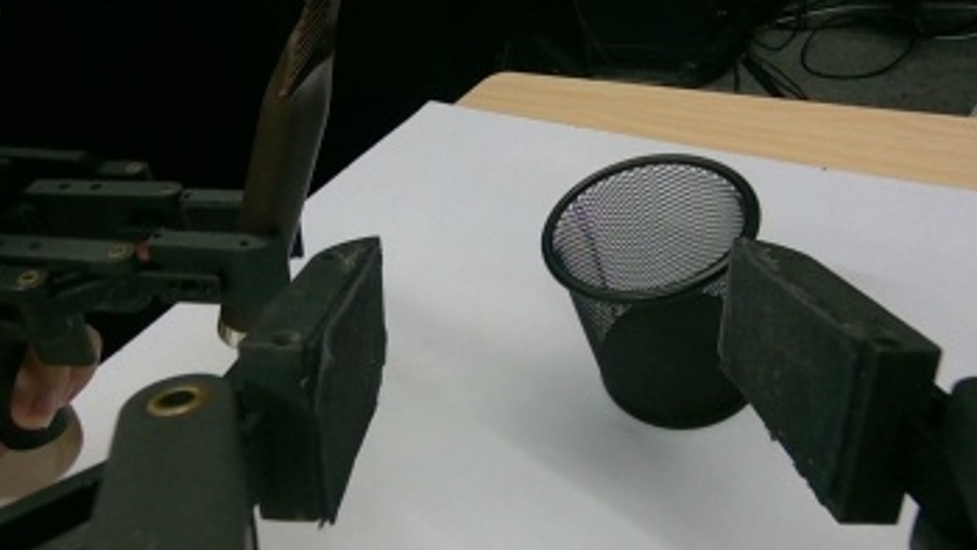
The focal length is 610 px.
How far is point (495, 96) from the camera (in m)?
0.65
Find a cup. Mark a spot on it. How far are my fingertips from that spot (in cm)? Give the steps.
Where the fingertips would meet: pixel (549, 277), depth ≈ 11.2 cm
Cup: pixel (643, 227), depth ≈ 30.7 cm
Ahead = object depth - fingertip depth = 30.7 - 11.2 = 19.5 cm
Right of the fingertips ≈ 6.3 cm
Down from the fingertips ≈ -1.4 cm
Straight-line distance = sqrt(ahead^2 + right^2 + down^2) = sqrt(19.5^2 + 6.3^2 + (-1.4)^2) = 20.5 cm
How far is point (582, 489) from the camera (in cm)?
28.0
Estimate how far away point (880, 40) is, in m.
1.54
